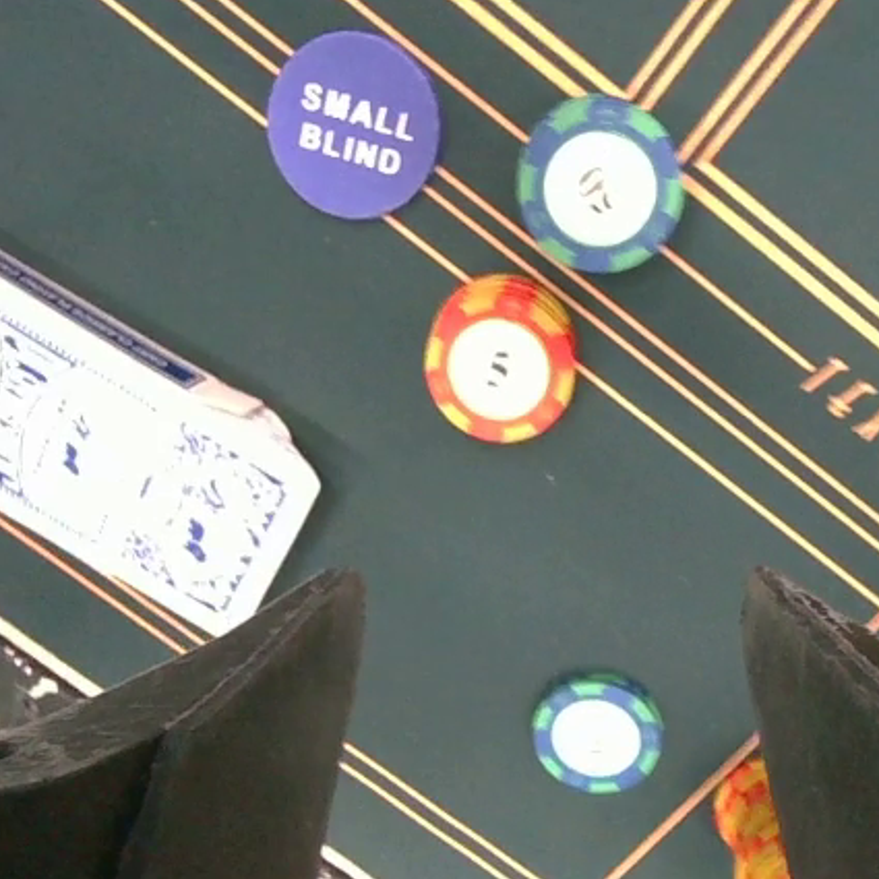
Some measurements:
[request] If only the gripper can be moved, which way, left or right, should it go in the camera image to line up with the blue-backed card deck?
[reply] left
[request] Shifting the single teal chip located at (598,733) which way, right or left in the camera view, would widen the horizontal gap between it and the blue-backed card deck?
[reply] right
[request] Which half of the photo would a careless crop have to discard to lose the single teal chip located at (598,733), right or left?
[reply] right
